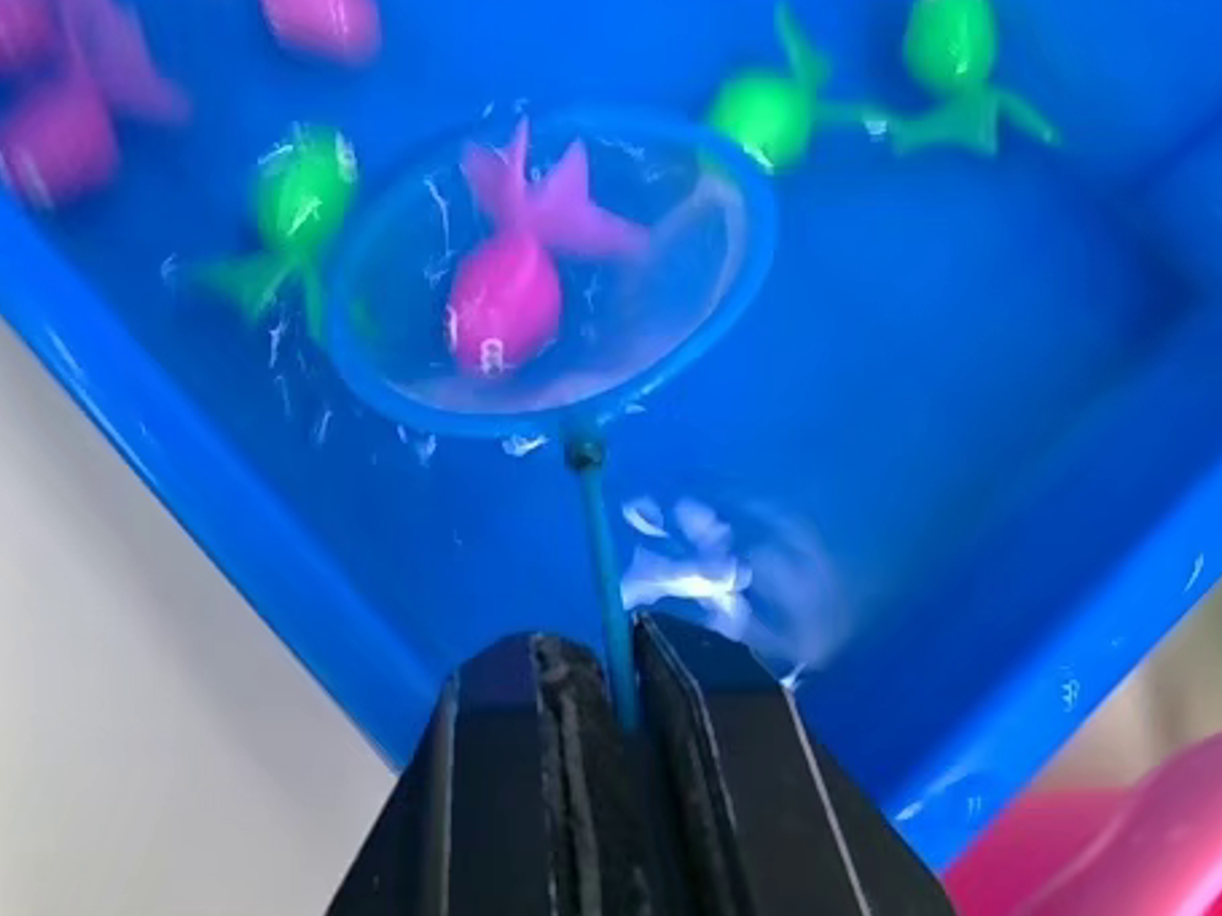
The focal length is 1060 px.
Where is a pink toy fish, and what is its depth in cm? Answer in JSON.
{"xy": [506, 294], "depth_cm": 16.7}
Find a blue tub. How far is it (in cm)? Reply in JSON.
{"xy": [925, 369], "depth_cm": 20.7}
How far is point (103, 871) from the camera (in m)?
0.197
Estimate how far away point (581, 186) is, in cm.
17.9
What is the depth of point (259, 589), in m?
0.120
